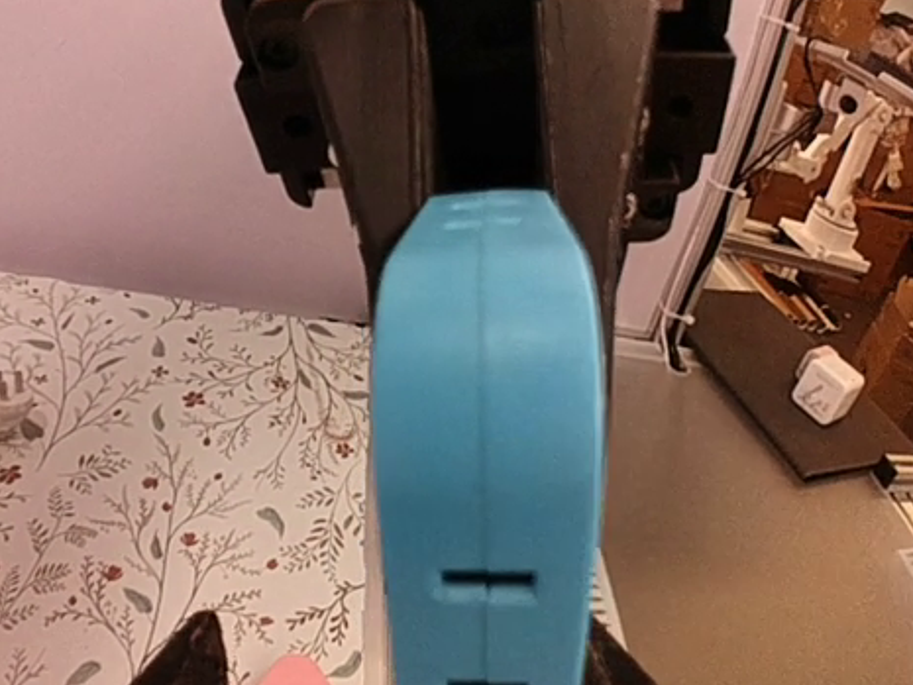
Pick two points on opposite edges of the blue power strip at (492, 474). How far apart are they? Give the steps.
True span ~ 1.6 cm
Edges: (377, 474), (603, 474)
Span in the image = 603 - 377 = 226 px
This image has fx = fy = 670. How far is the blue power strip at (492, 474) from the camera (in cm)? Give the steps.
Depth = focal length * true span / span in the image = 670 * 1.6 / 226 = 4.7 cm
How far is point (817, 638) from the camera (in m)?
0.392
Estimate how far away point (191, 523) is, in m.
0.417
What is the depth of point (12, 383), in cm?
43.5
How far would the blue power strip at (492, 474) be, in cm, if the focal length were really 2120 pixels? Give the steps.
Depth = focal length * true span / span in the image = 2120 * 1.6 / 226 = 15.0 cm
